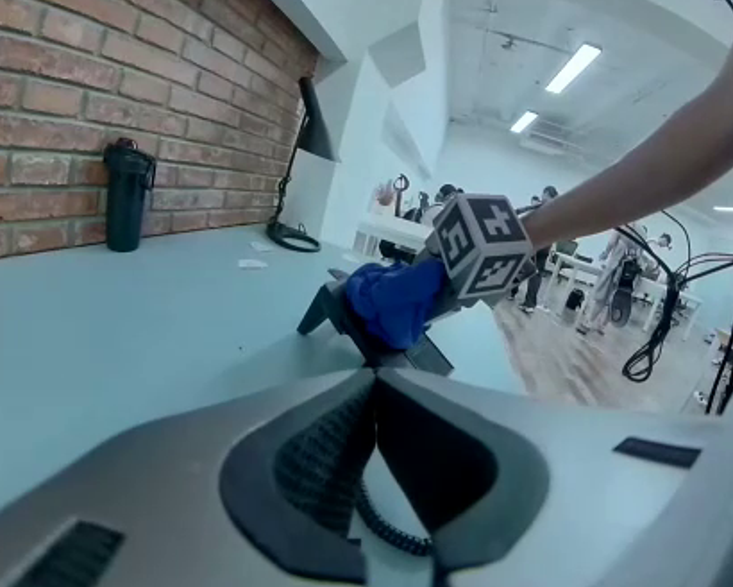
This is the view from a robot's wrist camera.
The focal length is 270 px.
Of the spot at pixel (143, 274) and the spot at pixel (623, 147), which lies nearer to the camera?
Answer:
Pretty sure it's the spot at pixel (143, 274).
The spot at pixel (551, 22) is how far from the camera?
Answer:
About 64.1 in.
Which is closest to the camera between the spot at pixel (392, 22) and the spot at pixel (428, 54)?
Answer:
I'd say the spot at pixel (392, 22).
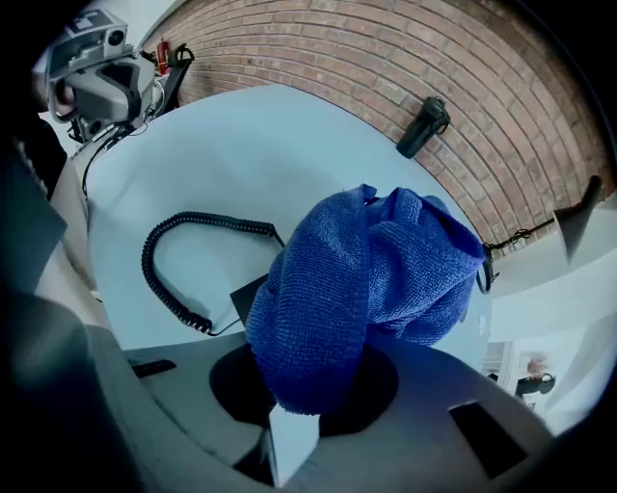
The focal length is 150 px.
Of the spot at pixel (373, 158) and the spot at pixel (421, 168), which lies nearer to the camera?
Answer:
Pretty sure it's the spot at pixel (373, 158).
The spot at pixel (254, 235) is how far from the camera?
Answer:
About 6.7 in.
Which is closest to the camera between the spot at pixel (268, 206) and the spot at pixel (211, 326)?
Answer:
I'd say the spot at pixel (211, 326).
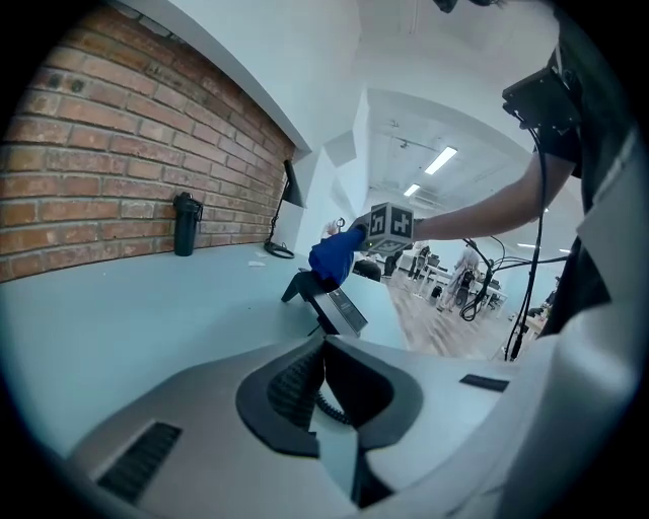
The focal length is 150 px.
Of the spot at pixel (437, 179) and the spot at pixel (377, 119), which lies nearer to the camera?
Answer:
Pretty sure it's the spot at pixel (377, 119).
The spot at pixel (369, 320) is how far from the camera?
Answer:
About 16.6 in.
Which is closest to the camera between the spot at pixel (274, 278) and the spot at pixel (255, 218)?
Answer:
I'd say the spot at pixel (274, 278).
